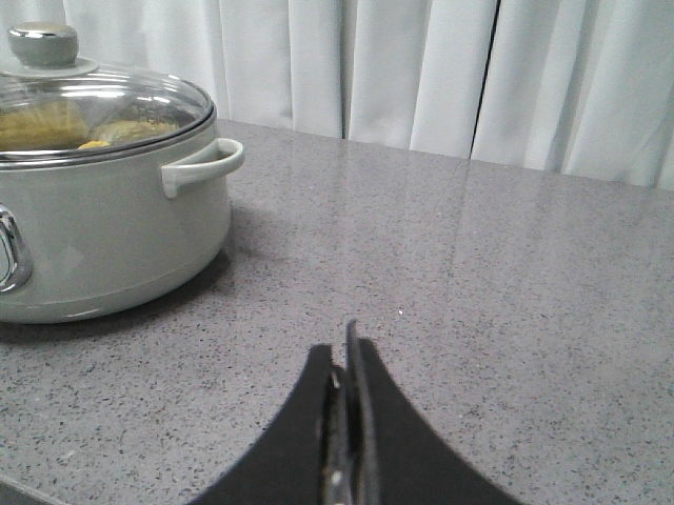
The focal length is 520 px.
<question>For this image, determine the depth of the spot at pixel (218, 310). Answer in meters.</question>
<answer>Estimated at 0.419 m.</answer>
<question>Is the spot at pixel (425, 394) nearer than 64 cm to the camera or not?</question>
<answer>Yes.</answer>
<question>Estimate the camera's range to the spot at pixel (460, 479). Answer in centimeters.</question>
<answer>I'd estimate 6.6 cm.</answer>
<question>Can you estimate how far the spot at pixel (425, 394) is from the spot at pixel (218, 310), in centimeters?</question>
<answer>My estimate is 17.6 cm.</answer>
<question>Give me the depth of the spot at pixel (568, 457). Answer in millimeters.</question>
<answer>312 mm from the camera.</answer>
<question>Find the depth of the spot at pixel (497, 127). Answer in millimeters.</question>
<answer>Close to 732 mm.</answer>
